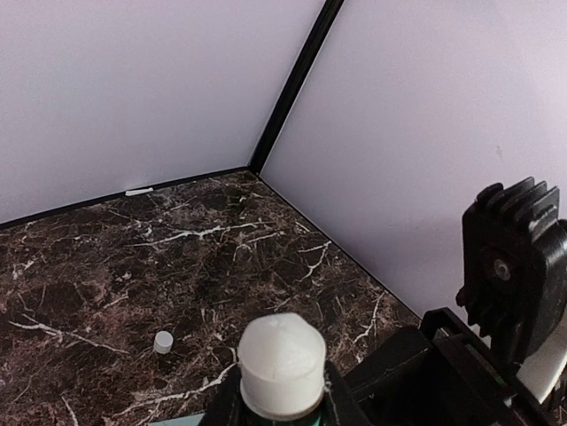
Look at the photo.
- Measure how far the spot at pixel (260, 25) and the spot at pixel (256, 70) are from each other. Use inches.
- approximately 4.4 inches
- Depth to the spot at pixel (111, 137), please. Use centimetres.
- approximately 47.2 centimetres
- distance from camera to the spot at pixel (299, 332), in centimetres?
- approximately 6.9 centimetres
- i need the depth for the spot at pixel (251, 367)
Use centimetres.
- approximately 6.3 centimetres
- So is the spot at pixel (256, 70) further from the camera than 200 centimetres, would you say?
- no
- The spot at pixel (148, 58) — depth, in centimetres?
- approximately 42.7 centimetres
